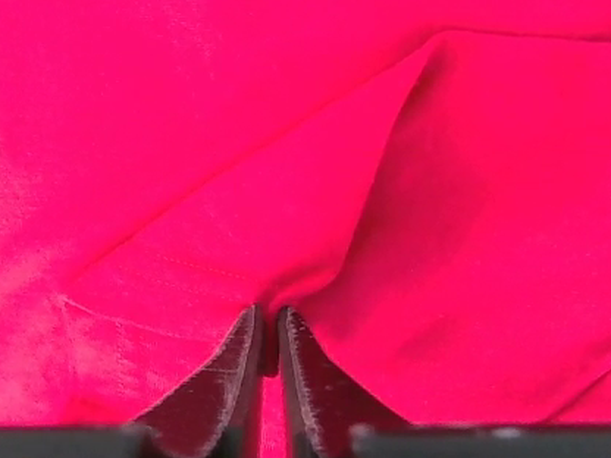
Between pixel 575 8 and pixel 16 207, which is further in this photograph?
pixel 16 207

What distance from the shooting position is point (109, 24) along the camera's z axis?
146mm

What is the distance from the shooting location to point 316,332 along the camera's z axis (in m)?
0.16

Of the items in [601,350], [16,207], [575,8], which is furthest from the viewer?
[16,207]

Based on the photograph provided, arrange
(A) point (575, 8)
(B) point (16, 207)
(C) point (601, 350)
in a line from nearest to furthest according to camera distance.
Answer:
1. (A) point (575, 8)
2. (C) point (601, 350)
3. (B) point (16, 207)

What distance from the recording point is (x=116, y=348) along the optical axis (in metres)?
0.17

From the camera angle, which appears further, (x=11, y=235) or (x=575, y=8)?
(x=11, y=235)

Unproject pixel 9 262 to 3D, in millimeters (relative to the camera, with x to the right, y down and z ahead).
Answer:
(-92, 10, 173)

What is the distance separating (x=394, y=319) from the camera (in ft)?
0.50

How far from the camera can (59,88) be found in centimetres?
15.4

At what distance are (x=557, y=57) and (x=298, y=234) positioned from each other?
0.07 metres

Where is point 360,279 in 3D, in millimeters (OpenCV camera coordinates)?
(14, 13, 151)

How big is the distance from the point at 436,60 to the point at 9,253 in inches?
5.32

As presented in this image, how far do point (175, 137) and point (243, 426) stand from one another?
0.285ft

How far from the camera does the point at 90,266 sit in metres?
0.17

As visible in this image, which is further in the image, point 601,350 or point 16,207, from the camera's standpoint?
point 16,207

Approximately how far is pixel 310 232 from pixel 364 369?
0.04 meters

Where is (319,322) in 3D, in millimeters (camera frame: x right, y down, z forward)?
(4, 26, 157)

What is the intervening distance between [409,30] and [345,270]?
0.199 feet

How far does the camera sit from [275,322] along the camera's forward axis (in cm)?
15.3

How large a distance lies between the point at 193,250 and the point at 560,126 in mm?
95

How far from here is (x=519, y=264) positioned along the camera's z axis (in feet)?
0.46

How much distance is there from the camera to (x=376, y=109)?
0.446ft
